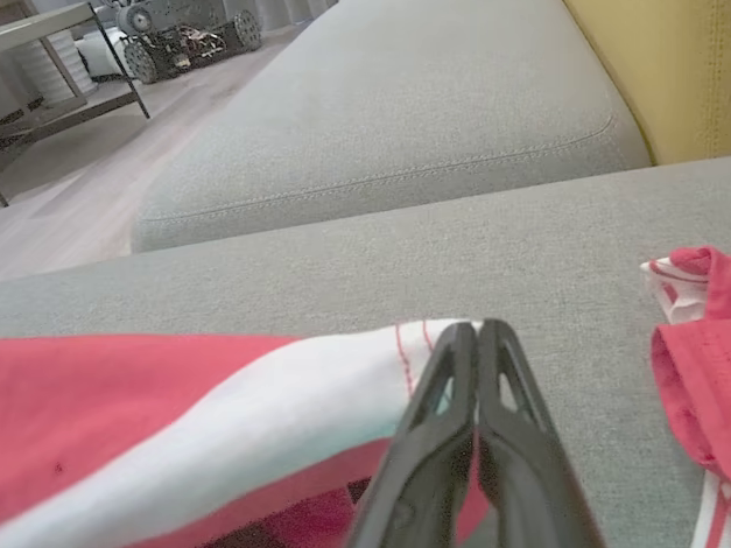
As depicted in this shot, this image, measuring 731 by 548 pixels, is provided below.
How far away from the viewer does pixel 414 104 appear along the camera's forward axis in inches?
24.39

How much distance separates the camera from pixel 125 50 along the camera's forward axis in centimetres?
322.5

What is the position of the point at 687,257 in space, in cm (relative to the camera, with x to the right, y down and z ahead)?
(11.6, -0.6, 19.3)

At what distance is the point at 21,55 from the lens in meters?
3.189

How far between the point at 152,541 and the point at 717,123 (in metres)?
0.488

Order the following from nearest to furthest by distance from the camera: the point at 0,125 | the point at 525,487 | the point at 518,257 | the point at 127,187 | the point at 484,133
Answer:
1. the point at 525,487
2. the point at 518,257
3. the point at 484,133
4. the point at 127,187
5. the point at 0,125

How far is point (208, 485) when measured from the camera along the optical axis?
124 millimetres

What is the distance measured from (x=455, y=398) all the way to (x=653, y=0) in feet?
1.735

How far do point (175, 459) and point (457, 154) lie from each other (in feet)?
1.515

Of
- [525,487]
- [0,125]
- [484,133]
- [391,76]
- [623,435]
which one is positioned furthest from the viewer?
[0,125]

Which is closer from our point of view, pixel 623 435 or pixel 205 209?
pixel 623 435

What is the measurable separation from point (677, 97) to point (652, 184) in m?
0.190

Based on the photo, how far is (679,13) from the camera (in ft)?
1.414

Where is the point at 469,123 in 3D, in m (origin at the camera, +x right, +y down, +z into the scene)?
(0.102, -0.149, 0.564)

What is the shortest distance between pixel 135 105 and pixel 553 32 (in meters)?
2.490

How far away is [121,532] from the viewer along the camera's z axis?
0.130 meters

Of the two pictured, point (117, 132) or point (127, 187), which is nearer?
point (127, 187)

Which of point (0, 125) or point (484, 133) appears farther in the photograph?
point (0, 125)

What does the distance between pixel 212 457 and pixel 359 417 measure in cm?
3.3

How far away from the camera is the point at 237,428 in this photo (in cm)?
12.3

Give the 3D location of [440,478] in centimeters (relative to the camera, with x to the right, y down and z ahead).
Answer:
(0.9, 2.6, 7.3)

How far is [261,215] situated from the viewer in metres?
0.600

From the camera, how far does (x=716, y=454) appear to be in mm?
138
